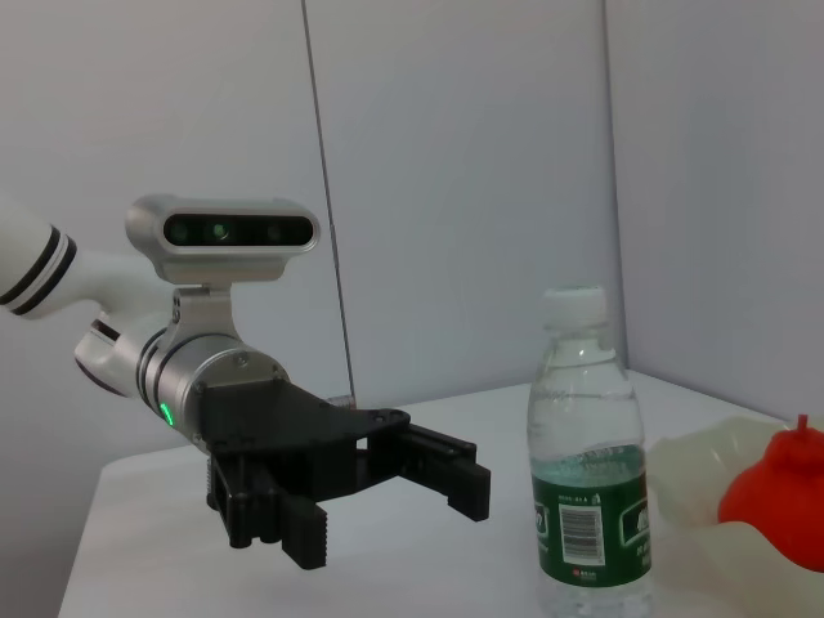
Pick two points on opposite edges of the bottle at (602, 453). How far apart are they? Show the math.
True span ≈ 5.8 cm
Edges: (529, 459), (644, 450)
Span in the image = √((644 − 529)² + (459 − 450)²) = 115 px
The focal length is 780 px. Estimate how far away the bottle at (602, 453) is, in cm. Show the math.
Distance from the camera = focal length × true span / span in the image = 780 × 5.8 / 115 = 39.3 cm
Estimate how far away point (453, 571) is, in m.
0.49
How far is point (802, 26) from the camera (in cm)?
62.5
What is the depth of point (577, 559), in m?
0.40
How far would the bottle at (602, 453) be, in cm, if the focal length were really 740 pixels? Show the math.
Distance from the camera = focal length × true span / span in the image = 740 × 5.8 / 115 = 37.3 cm
